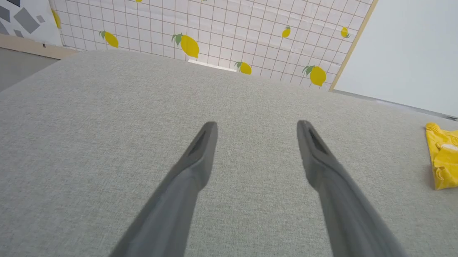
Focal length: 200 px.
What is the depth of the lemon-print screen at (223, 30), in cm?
84.2
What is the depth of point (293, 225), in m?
0.176
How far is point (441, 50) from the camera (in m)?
1.019
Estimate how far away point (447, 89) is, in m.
1.155
